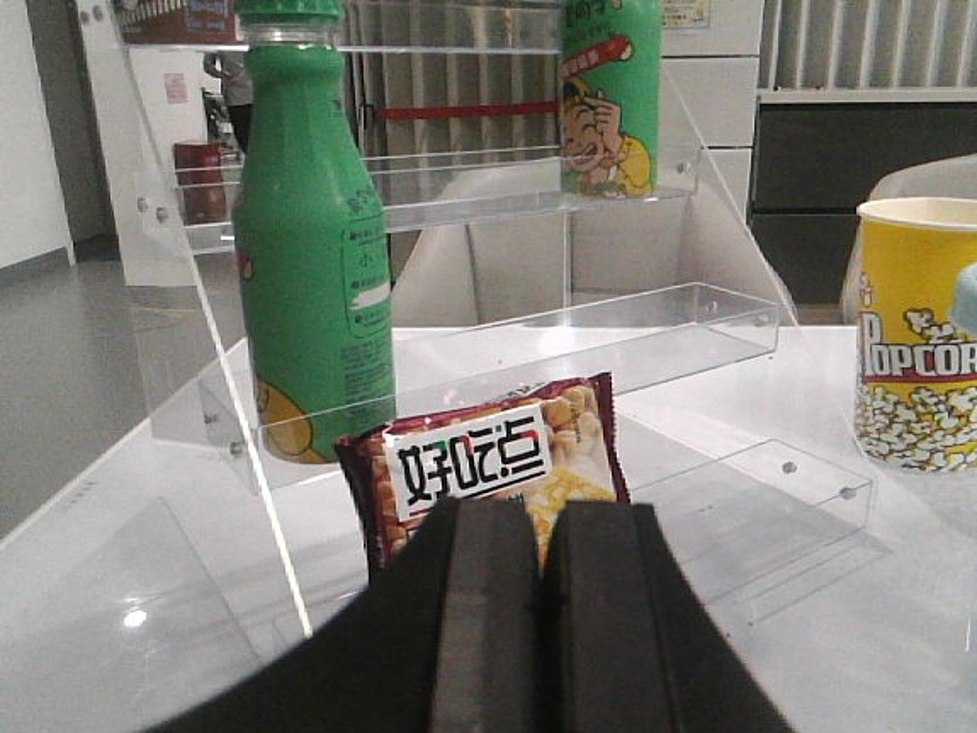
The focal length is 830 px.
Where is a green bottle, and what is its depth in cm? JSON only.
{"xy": [308, 211], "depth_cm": 35.1}
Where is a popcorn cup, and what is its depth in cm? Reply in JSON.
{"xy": [923, 369], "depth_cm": 56.8}
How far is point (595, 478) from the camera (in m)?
0.410
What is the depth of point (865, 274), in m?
0.589
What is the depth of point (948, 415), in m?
0.575
